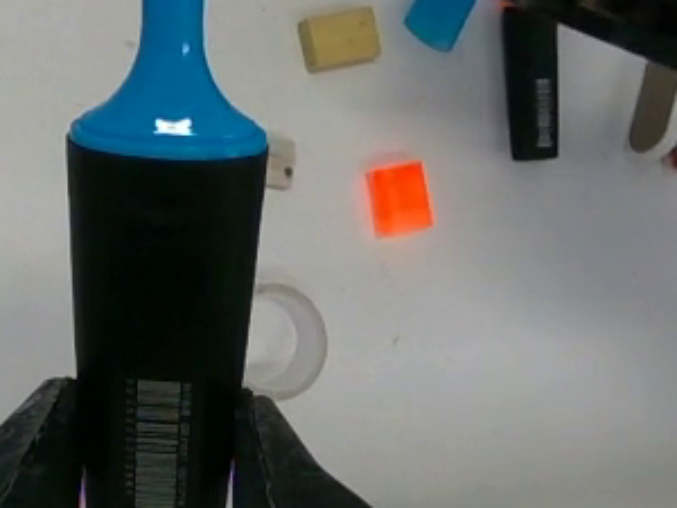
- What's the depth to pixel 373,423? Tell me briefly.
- I'd estimate 41.6 cm.
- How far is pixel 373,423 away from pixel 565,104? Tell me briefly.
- roughly 18.7 cm
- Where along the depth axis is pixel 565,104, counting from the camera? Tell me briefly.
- About 47.0 cm from the camera.
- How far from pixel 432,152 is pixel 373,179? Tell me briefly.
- Best guess: 3.6 cm.
